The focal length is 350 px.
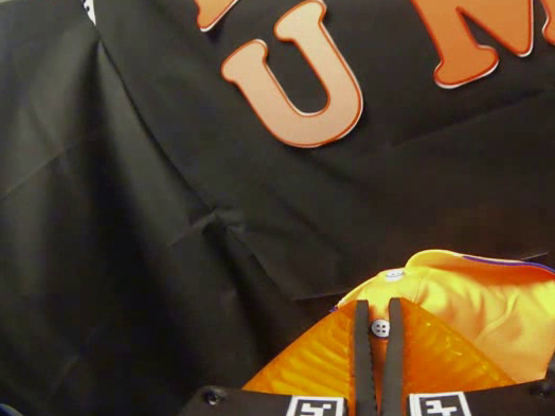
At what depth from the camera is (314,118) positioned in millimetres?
731

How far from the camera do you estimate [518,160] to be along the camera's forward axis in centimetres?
53.6

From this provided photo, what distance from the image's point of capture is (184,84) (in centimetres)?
89.0

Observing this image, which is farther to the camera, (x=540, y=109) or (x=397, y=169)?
(x=397, y=169)

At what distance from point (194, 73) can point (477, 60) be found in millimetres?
699

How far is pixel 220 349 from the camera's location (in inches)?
35.96

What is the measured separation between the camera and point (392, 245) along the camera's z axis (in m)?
0.861

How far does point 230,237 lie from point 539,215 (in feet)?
2.652

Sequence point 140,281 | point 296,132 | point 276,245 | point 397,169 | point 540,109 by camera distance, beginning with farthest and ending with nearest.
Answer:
point 276,245, point 140,281, point 296,132, point 397,169, point 540,109

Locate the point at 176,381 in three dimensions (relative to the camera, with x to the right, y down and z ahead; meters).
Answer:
(-0.324, 0.557, 0.836)

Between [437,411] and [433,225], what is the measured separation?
757 millimetres

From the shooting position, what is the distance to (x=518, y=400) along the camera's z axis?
0.060 m

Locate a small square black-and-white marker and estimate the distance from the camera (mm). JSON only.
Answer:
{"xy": [314, 412], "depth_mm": 73}

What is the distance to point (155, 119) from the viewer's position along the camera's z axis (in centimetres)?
94.1

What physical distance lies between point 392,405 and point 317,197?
82.0 centimetres

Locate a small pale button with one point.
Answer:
(380, 327)

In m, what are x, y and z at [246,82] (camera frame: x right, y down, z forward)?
(-0.087, -0.331, 0.769)

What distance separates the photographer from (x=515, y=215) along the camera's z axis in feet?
2.012
